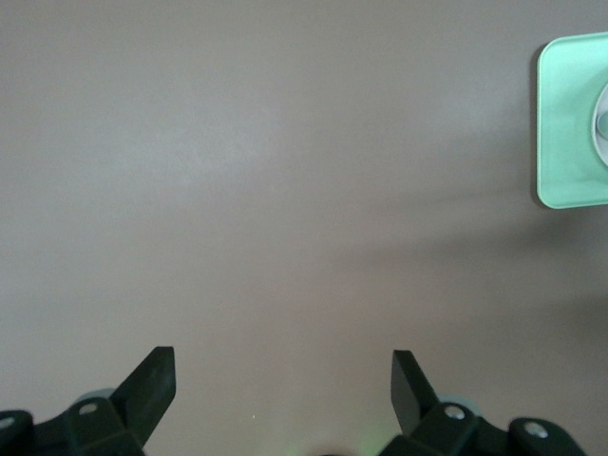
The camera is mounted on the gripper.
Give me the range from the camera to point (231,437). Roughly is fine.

around 70 centimeters

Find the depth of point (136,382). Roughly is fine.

around 12 centimeters

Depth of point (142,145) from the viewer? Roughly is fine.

around 61 centimeters

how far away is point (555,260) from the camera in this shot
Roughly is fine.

around 63 centimeters

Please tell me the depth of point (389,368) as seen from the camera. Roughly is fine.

around 67 centimeters

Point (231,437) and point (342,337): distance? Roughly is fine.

around 30 centimeters

